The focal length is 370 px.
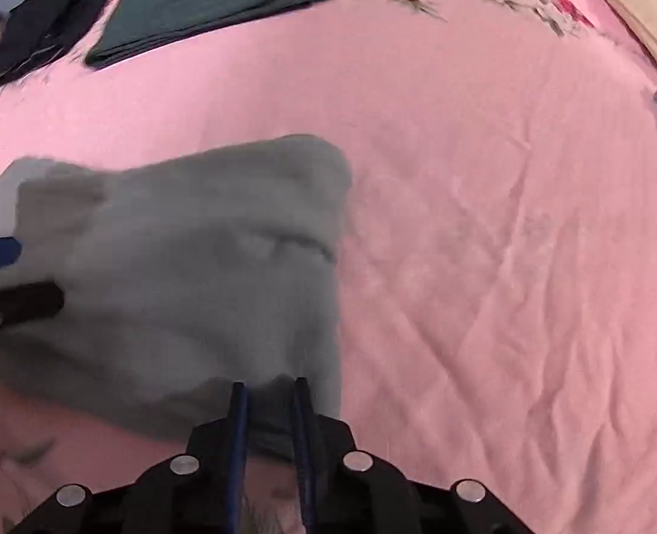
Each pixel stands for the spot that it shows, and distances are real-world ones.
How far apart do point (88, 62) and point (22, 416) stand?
0.363 m

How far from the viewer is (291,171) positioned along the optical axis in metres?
0.149

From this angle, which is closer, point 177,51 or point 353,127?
point 353,127

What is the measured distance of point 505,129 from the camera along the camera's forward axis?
0.196 meters

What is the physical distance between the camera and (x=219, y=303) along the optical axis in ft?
0.430

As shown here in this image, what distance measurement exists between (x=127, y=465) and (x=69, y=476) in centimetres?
3.4

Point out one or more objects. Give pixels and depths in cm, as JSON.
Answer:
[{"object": "grey pants", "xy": [203, 268], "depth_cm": 13.8}, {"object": "pink floral-printed sheet", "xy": [484, 222], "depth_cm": 16.4}]

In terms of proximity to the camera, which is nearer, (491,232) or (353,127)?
(491,232)

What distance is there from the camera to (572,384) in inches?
4.68

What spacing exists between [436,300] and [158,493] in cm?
12.1

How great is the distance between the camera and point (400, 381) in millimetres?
128

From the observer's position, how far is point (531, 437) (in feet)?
0.363

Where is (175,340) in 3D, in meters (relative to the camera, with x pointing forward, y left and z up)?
(0.131, 0.058, -0.028)

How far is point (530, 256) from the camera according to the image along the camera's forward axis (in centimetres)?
15.2

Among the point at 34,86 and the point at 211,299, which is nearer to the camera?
the point at 211,299

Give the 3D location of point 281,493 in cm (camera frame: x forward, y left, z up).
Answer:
(11.0, 1.4, -7.8)

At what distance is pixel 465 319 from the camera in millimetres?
140

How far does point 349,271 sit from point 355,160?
6.7cm
